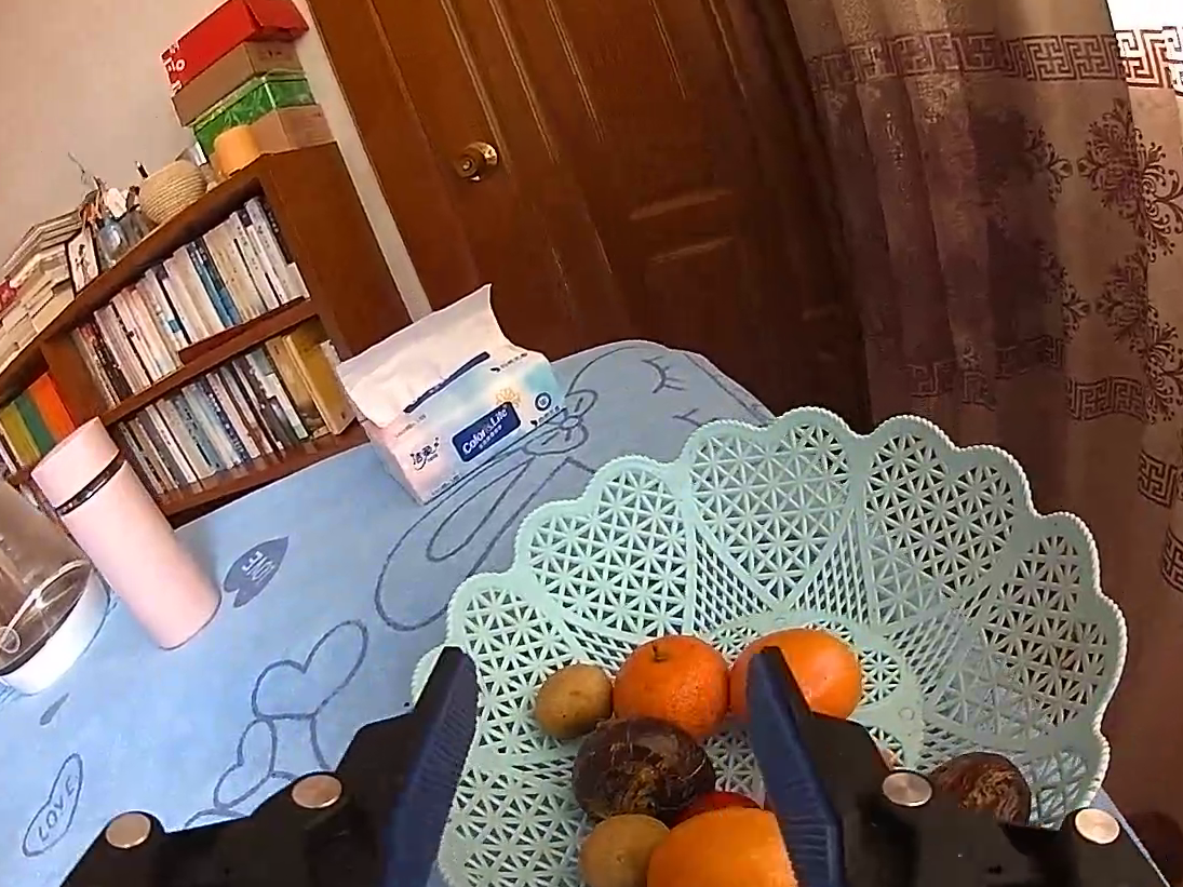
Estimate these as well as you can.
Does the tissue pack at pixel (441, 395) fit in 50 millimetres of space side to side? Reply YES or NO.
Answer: NO.
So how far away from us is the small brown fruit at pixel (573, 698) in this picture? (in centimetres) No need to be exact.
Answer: About 21 centimetres.
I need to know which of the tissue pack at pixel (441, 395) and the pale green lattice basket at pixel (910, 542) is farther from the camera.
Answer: The tissue pack is deeper.
